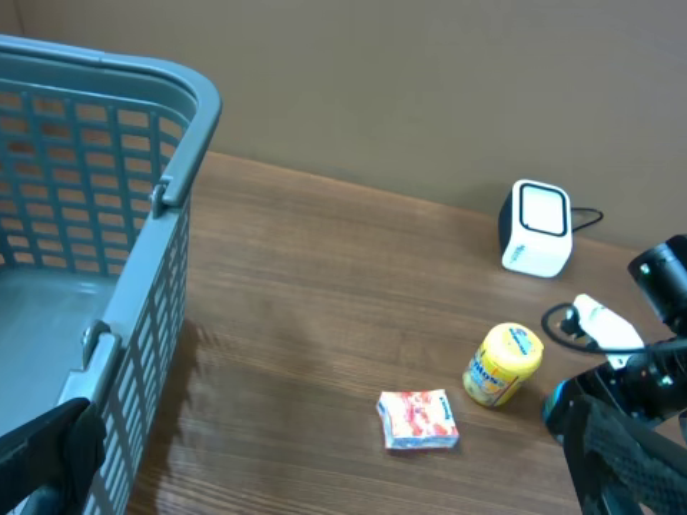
required lateral move for the container @ (42, 136) - Left.
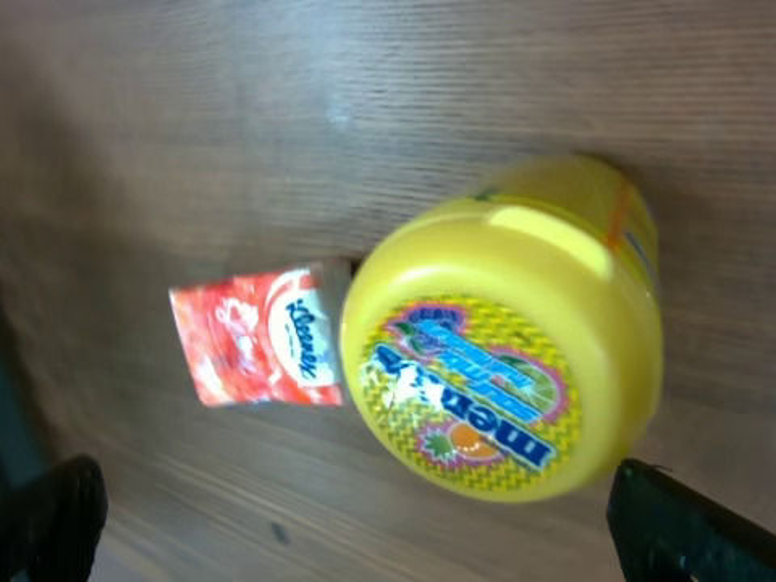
required lateral move for the yellow container @ (500, 328) - Right.
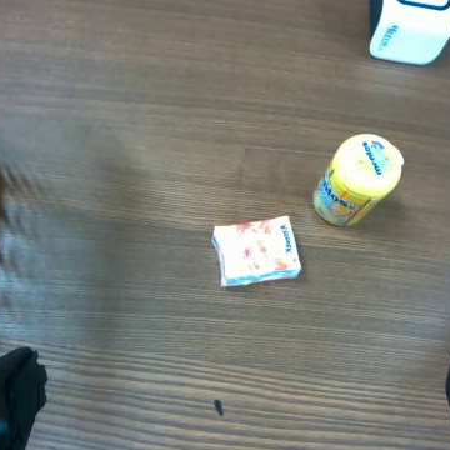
required lateral move for the yellow bottle @ (360, 179) - Right.
